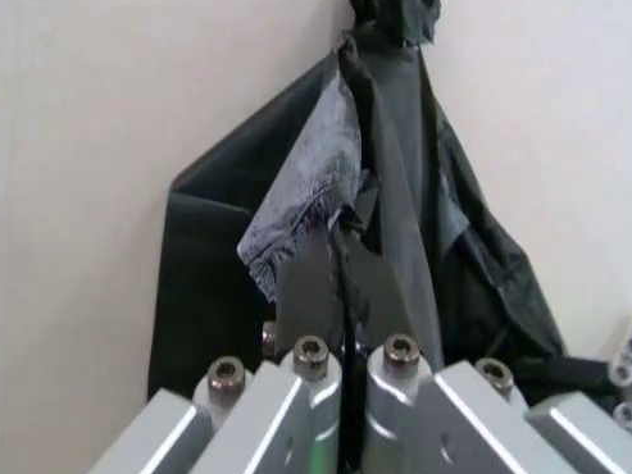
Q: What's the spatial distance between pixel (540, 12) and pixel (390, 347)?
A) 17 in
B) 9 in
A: A) 17 in
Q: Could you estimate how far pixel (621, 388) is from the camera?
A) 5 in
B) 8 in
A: B) 8 in
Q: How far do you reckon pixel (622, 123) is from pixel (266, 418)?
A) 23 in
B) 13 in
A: A) 23 in
